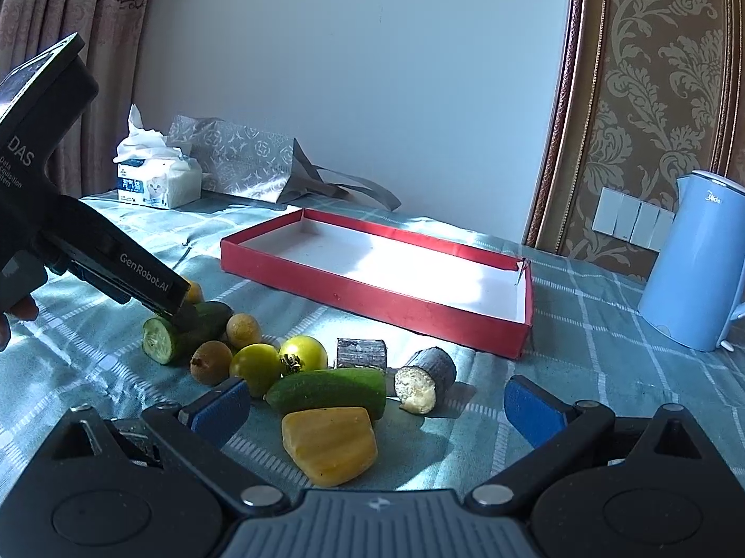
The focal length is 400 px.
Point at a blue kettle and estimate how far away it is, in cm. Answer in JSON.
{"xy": [690, 299], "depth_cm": 40.3}
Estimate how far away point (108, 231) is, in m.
0.14
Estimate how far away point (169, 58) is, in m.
0.96
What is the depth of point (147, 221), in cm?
49.6
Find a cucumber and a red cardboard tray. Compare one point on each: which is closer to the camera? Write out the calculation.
Cucumber: at (342, 387), depth: about 22.6 cm
Red cardboard tray: at (447, 290), depth: about 43.7 cm
Compare the depths: 22.6 < 43.7
Closer to the camera: cucumber
